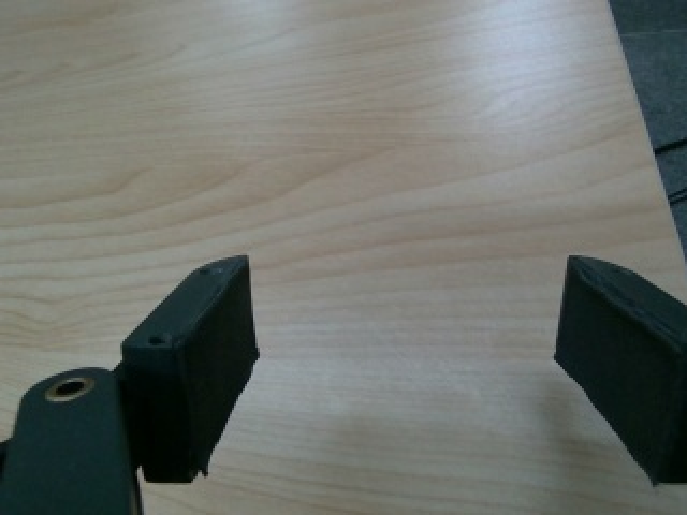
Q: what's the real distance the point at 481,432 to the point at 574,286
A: 48 mm
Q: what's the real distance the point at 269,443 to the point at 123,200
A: 128 mm
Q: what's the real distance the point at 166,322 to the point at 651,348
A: 74 mm
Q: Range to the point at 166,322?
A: 74 mm
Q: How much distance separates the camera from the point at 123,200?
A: 202 mm
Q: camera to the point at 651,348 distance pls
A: 67 mm
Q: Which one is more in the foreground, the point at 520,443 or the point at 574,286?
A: the point at 574,286
